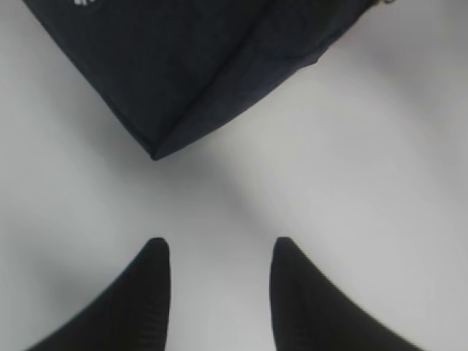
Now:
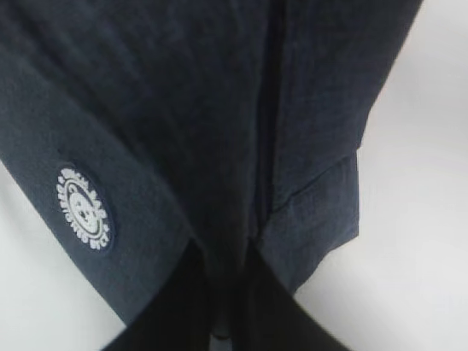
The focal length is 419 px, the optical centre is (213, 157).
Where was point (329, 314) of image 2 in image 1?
[308, 103]
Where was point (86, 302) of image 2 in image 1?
[79, 93]
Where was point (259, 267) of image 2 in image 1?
on the gripper
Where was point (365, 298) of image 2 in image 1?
[338, 90]
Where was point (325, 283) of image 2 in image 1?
[306, 77]
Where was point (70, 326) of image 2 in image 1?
[65, 115]
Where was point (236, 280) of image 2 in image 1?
on the gripper
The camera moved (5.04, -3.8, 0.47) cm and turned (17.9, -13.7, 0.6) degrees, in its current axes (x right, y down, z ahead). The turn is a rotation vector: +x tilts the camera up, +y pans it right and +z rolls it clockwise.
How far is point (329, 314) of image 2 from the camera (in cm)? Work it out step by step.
In image 1: (308, 103)
Lens distortion: small
With the camera's turn undone = (308, 103) rotated by (-17.9, 13.7, -0.6) degrees = (424, 235)
Disparity in x = 424 − 329 = 95 px
Pixels from centre = 424 − 213 = 211 px
Depth = (focal length × move right − pixels from centre × move ahead) / disparity = (419 × 5.04 − 211 × 0.47) / 95 = (2111.76 − 99.17) / 95 = 2012.59 / 95 = 21.2 cm
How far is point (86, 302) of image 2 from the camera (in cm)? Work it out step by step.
In image 1: (79, 93)
Lens distortion: small
With the camera's turn undone = (79, 93) rotated by (-17.9, 13.7, -0.6) degrees = (184, 226)
Disparity in x = 184 − 86 = 98 px
Pixels from centre = 184 − 213 = -29 px
Depth = (focal length × move right − pixels from centre × move ahead) / disparity = (419 × 5.04 − (-29) × 0.47) / 98 = (2111.76 − (-13.63)) / 98 = 2125.39 / 98 = 21.7 cm
